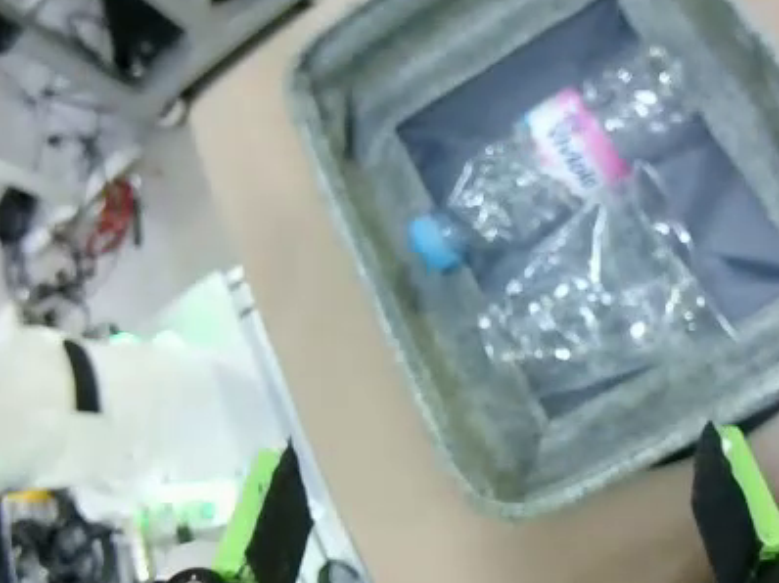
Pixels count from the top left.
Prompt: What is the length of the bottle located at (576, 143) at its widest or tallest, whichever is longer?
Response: around 0.183 m

